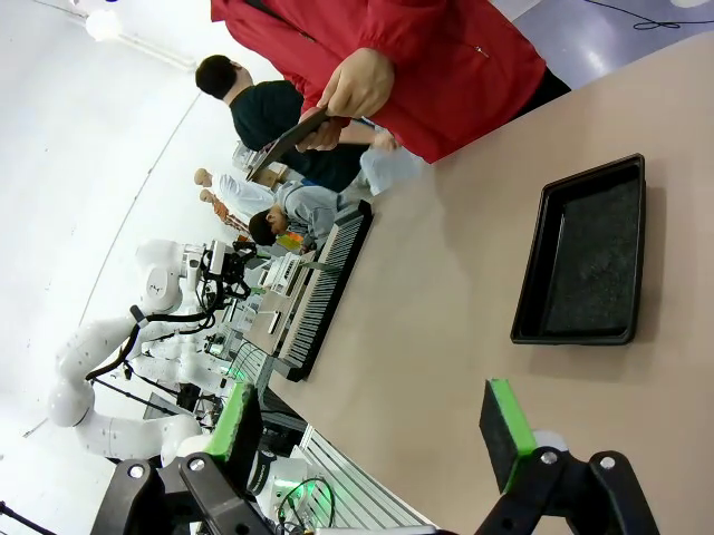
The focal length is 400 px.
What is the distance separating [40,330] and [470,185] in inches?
219.23

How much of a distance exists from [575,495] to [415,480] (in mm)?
403

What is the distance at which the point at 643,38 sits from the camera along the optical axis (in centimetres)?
135.0

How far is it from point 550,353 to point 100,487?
4581 millimetres

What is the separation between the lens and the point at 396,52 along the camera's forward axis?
54.5 centimetres

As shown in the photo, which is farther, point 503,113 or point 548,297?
point 503,113

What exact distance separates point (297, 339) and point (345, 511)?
1.496 feet

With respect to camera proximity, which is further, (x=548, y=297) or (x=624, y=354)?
(x=548, y=297)

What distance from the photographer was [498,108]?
65.5 centimetres

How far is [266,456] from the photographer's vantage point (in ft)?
3.208

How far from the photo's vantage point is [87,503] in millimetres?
2769

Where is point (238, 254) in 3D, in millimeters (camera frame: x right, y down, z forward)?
(-298, -56, 961)

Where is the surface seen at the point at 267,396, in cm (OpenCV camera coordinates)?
(-49.4, 64.0, 205.9)

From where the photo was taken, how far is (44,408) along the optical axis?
3946mm

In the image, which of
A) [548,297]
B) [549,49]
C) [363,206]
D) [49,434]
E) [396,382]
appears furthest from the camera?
[49,434]

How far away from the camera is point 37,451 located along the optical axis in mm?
3026

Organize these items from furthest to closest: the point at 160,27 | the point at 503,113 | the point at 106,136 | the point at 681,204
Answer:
1. the point at 106,136
2. the point at 160,27
3. the point at 503,113
4. the point at 681,204

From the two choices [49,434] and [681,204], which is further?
[49,434]

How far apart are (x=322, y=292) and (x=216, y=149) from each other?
16.534ft

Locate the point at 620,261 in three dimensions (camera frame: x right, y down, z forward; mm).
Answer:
(237, -15, 309)

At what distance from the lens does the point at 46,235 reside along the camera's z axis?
413.1 centimetres

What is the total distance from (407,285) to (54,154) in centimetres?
576.6

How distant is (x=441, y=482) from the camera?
405 millimetres
